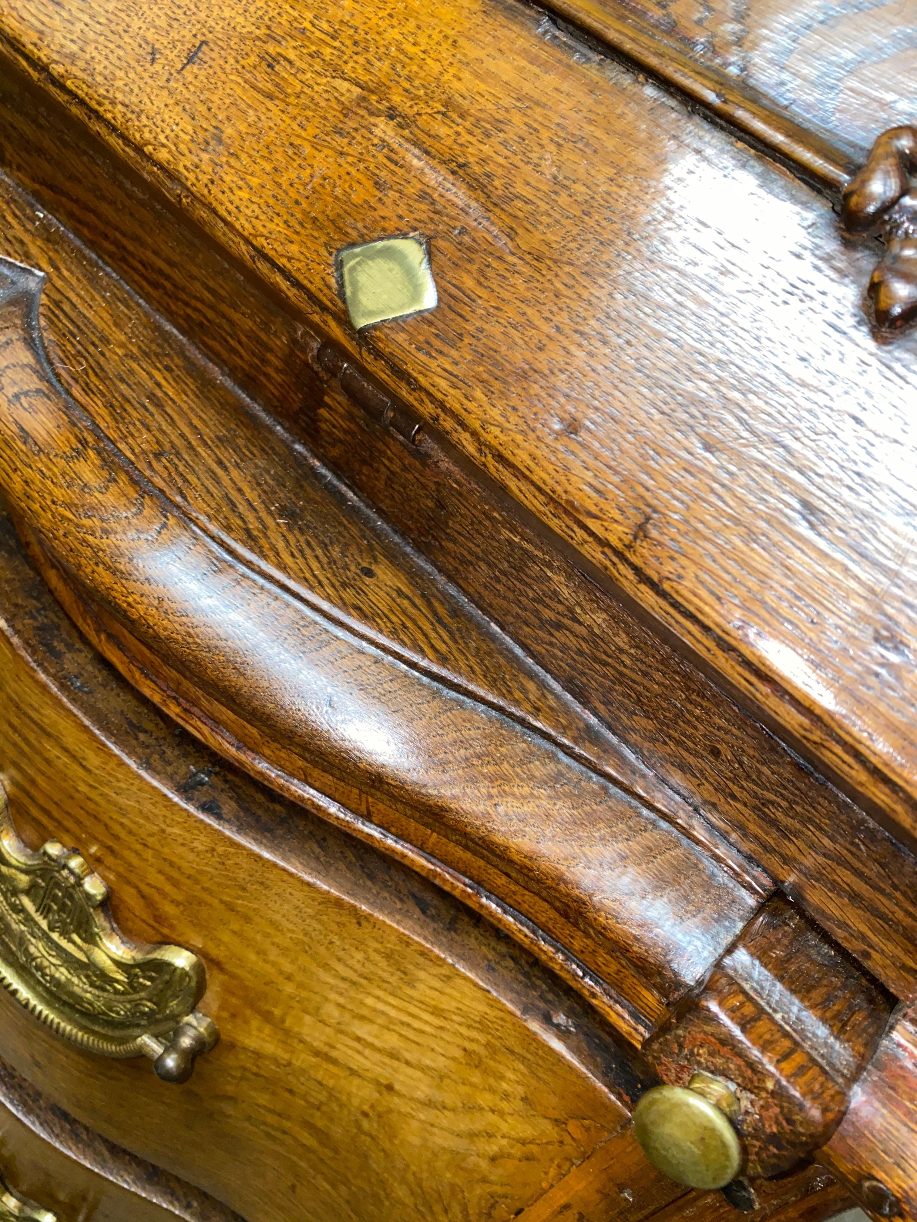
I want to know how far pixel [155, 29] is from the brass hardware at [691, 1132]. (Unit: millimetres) 243
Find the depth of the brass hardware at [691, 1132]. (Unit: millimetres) 269
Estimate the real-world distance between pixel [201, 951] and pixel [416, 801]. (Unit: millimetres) 61
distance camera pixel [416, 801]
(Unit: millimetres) 306
